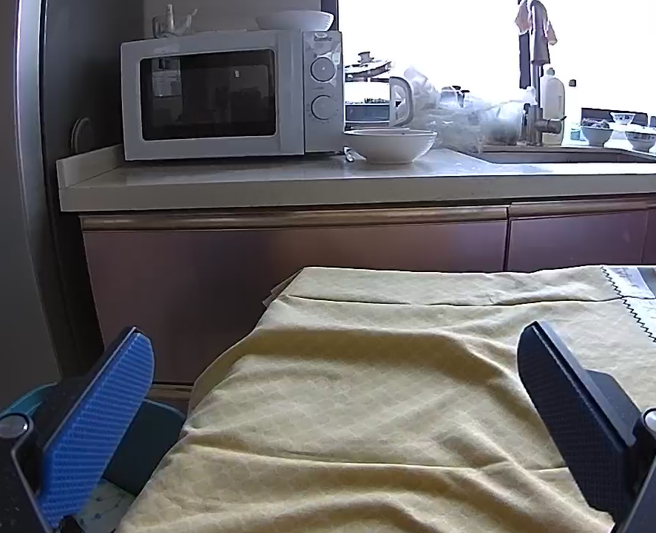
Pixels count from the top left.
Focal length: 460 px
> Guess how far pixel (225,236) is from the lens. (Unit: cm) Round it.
70 centimetres
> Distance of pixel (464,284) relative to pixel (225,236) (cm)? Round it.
37 centimetres
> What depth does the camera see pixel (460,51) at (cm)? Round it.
126 centimetres
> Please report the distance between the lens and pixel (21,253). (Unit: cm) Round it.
59 centimetres
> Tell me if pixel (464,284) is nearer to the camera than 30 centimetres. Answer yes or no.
No
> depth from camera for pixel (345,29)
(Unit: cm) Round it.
123 centimetres
